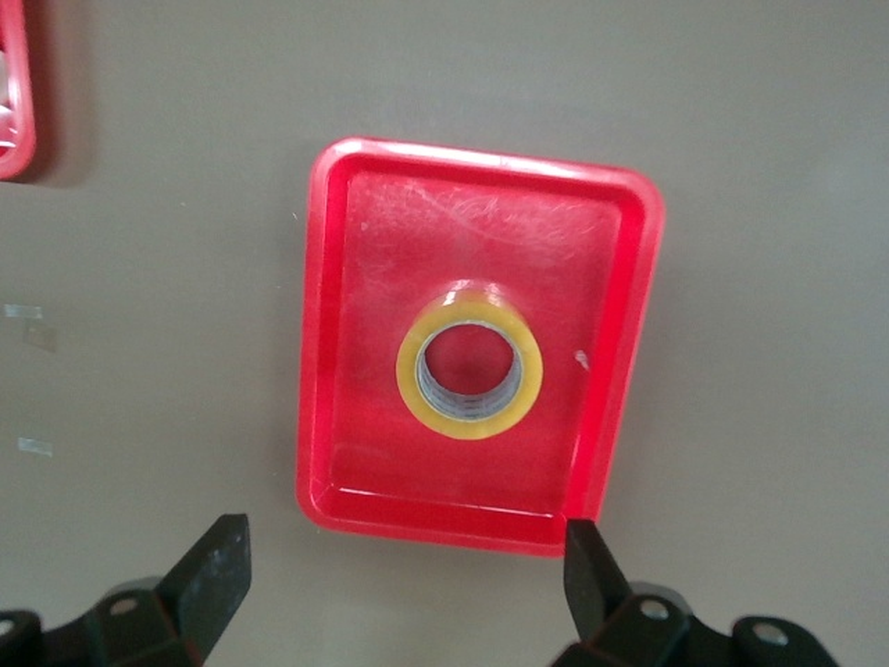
Q1. Width of the tape at (454, 416) greater than 49 millimeters? Return JSON.
A1. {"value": true}

Q2. What's the distance from my viewpoint to the plain red tray at (411, 221) in millimetres? Return JSON.
A2. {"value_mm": 432}

Q3. Report the point-to-point distance between the tape at (454, 416) and the plain red tray at (411, 221). Use millimetres. Return JSON.
A3. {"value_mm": 159}

Q4. will need to grip the plain red tray at (411, 221), how wide is it
Use millimetres. Return JSON.
A4. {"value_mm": 264}

Q5. Range to the tape at (454, 416) in millimetres? Return JSON.
A5. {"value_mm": 428}

